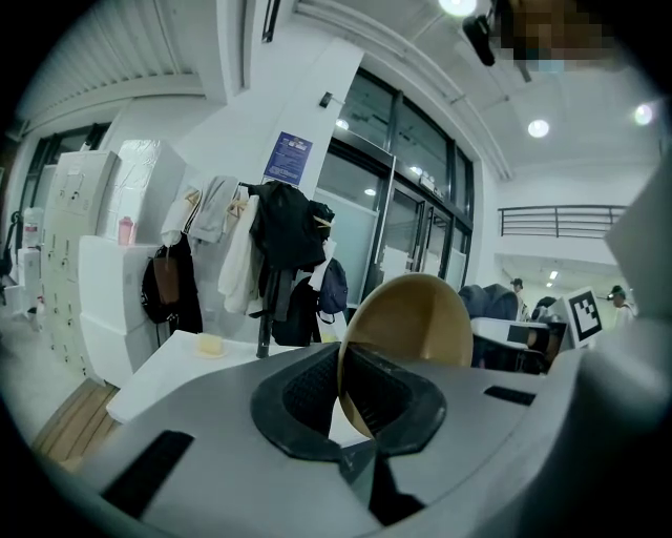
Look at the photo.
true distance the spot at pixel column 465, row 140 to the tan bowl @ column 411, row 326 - 468 centimeters.
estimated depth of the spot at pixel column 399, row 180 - 200 centimeters.
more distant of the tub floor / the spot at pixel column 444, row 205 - Can't see any tub floor.
